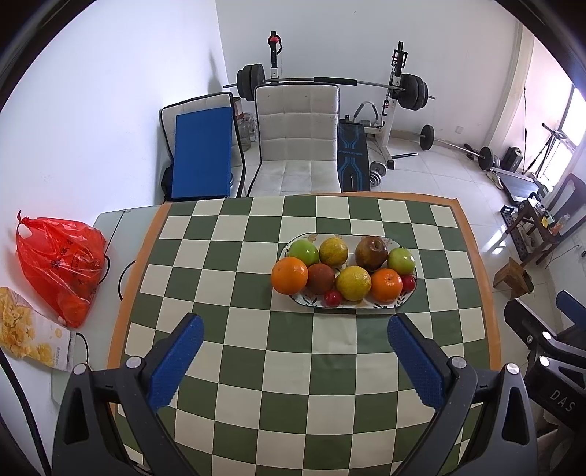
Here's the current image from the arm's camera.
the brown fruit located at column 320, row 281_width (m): 0.05
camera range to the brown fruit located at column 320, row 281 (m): 0.37
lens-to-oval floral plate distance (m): 0.39
